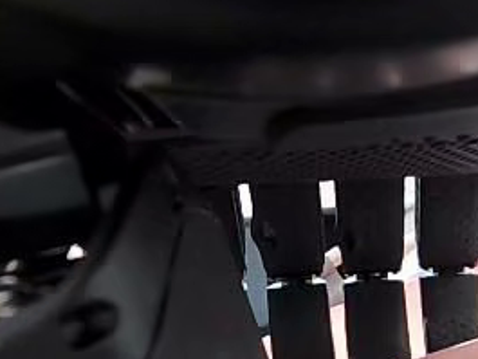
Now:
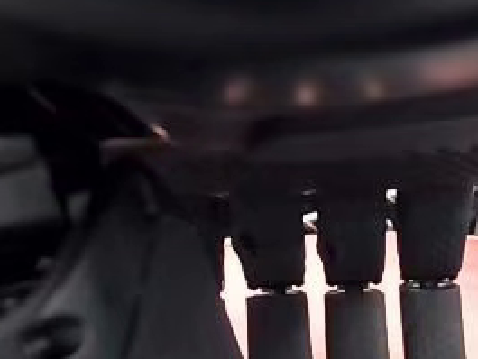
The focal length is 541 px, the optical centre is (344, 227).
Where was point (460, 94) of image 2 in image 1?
on the gripper
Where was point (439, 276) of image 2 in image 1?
moved
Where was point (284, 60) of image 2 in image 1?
on the gripper
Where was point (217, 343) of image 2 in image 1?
on the gripper
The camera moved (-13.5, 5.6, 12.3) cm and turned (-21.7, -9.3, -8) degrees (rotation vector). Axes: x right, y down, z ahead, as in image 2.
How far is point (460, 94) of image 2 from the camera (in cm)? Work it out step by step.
Match in image 1: it moves with the camera, so can't triangulate
Estimated depth ≈ 6.2 cm
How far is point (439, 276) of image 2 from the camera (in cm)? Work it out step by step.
Match in image 1: it moved, so can't triangulate
Estimated depth ≈ 13.7 cm
